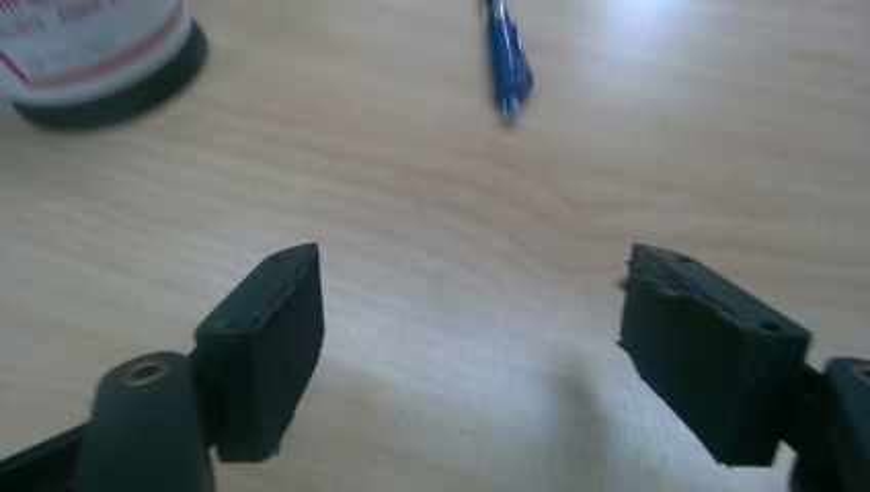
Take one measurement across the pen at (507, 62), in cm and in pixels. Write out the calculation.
Physical span ≈ 1.4 cm
Edges: (491, 64), (526, 60)
Apparent span = sqrt((526 - 491)^2 + (64 - 60)^2) = 35 px
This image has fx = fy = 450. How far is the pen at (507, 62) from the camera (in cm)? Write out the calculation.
Depth = focal length * physical span / apparent span = 450 * 1.4 / 35 = 18.0 cm
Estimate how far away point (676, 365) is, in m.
0.080
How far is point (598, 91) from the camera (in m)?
0.179
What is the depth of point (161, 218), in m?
0.155
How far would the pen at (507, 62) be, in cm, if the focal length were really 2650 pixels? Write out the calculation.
Depth = focal length * physical span / apparent span = 2650 * 1.4 / 35 = 106.0 cm
